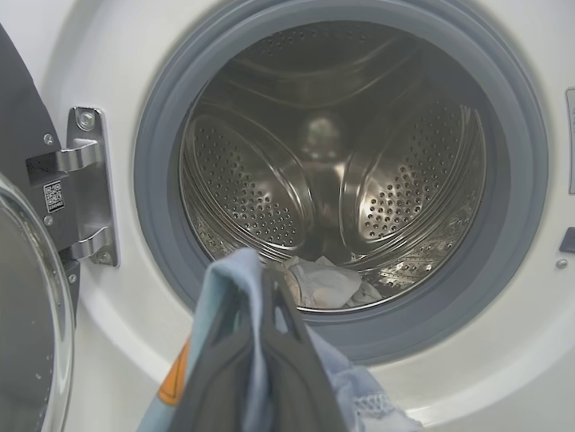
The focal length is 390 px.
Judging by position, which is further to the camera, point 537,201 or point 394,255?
point 394,255

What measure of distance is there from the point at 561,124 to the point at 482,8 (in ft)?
0.343

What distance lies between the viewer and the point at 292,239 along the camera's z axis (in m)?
0.686

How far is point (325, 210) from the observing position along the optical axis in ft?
2.175

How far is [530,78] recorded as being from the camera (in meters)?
0.276

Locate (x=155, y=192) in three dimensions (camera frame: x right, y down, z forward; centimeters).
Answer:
(-11.1, -2.0, 32.0)

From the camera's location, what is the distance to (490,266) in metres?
0.336

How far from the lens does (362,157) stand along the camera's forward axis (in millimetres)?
606

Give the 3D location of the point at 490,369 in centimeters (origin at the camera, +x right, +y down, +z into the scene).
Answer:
(19.0, 14.4, 37.3)

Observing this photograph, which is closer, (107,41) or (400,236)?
(107,41)

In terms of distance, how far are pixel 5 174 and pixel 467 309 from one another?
37.3cm

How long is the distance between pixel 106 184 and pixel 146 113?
0.231ft

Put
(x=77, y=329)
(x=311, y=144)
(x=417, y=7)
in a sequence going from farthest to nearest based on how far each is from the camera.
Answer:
(x=311, y=144) → (x=77, y=329) → (x=417, y=7)

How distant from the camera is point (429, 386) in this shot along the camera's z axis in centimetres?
38.7

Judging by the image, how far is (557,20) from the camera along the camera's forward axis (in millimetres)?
258

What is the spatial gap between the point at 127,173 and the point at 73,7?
0.410 ft

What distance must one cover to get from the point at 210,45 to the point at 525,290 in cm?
32.9

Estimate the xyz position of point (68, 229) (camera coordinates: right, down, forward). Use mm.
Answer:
(-169, 11, 290)

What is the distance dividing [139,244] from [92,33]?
174 millimetres

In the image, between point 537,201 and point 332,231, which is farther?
point 332,231

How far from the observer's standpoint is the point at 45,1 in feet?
0.829

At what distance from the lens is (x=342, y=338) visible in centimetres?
39.7

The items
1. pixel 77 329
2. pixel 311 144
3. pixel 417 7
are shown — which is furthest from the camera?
pixel 311 144
